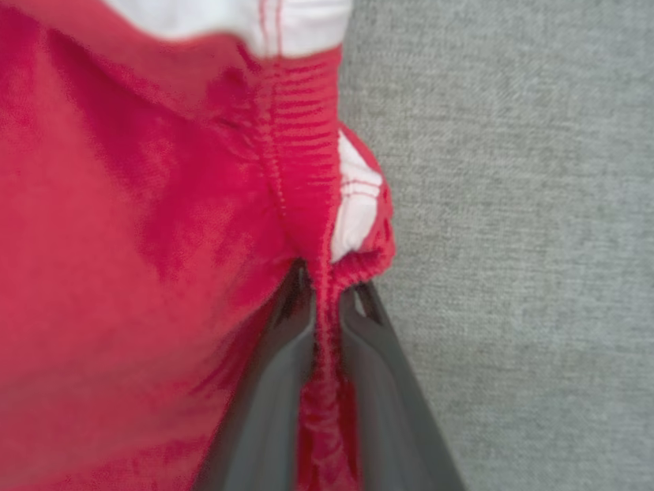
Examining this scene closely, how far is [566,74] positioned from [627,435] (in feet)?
0.32

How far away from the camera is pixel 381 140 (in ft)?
0.30

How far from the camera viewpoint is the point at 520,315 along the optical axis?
100mm

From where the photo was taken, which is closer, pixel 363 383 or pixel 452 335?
pixel 363 383

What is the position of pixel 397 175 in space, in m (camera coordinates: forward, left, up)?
(0.093, -0.017, 0.017)

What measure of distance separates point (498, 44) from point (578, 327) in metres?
0.07

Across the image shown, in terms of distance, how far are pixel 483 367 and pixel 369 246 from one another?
44 mm

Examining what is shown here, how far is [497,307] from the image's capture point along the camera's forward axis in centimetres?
9.9

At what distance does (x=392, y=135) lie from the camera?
9.1 centimetres

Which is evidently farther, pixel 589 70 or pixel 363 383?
pixel 589 70

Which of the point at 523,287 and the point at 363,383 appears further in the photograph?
the point at 523,287

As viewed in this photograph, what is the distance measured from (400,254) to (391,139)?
2.7 cm

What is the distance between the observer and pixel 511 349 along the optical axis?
0.332 ft

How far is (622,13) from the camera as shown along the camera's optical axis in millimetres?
94

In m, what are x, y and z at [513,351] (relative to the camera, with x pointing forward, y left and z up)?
(0.101, -0.047, -0.027)

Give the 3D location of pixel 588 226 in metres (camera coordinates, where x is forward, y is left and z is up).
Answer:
(0.098, -0.065, 0.005)

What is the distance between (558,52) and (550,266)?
0.05 m

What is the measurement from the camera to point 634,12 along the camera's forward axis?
9.4cm

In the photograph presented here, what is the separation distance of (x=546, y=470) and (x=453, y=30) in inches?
4.59

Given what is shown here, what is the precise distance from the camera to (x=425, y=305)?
9.8cm

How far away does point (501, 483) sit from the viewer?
0.11 m
